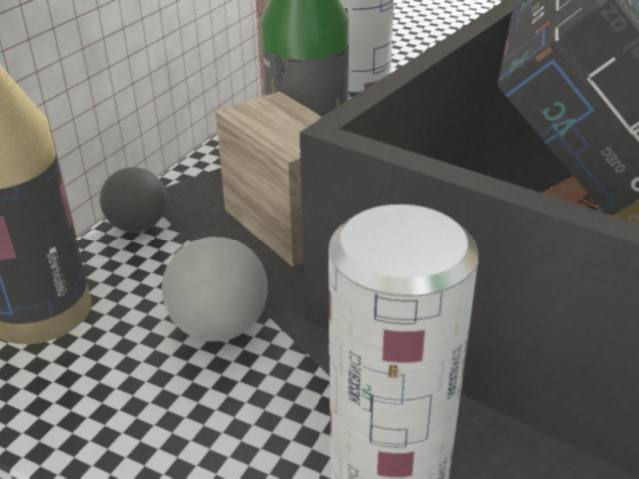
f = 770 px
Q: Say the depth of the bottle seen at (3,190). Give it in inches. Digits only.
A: 14.7
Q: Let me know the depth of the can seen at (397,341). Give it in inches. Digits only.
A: 10.5
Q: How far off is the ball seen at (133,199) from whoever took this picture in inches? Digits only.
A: 19.2
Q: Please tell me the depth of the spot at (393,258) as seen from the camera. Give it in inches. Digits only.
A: 10.4
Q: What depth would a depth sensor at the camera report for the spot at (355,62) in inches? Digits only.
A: 26.2
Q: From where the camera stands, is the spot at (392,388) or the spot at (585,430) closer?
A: spot at (392,388)
